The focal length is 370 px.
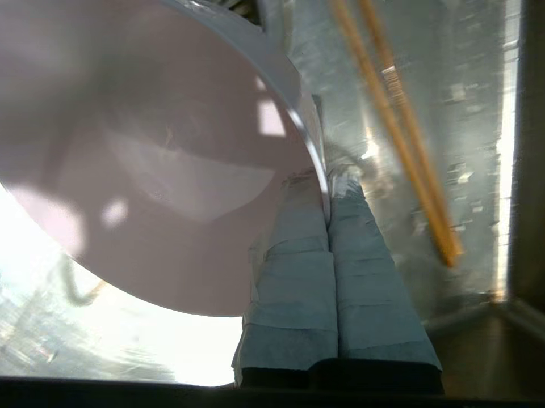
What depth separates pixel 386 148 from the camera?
28.3 cm

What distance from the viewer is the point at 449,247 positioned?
0.312 m

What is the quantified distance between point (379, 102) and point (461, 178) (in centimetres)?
9.8

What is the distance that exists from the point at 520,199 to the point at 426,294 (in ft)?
0.379

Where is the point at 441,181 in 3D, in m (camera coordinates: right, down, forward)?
(0.140, -0.019, 0.296)

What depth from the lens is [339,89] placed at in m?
0.268

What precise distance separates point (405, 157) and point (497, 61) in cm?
10.3

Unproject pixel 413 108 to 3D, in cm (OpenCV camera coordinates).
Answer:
(11.0, -7.4, 27.8)

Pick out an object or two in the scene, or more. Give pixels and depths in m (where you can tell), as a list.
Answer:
- chopsticks [403,141]: 0.284 m
- pink bowl [136,147]

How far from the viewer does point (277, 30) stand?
25.2 cm

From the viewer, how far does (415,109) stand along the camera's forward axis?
279 mm

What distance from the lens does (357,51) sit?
0.864ft

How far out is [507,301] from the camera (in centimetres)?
33.2

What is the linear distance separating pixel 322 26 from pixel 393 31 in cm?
5.4

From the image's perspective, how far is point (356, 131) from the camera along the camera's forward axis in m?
0.277
